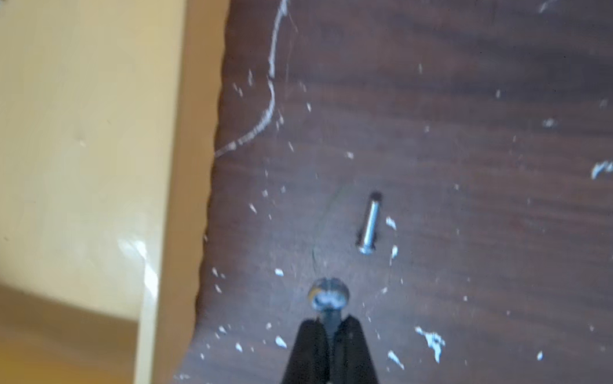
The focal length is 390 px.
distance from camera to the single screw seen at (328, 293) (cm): 10.1
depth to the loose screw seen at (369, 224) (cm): 18.7
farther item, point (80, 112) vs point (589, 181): point (80, 112)
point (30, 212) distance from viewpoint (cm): 21.7
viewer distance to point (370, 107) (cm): 17.3
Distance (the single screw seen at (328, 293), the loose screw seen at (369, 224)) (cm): 9.0
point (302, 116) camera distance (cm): 17.9
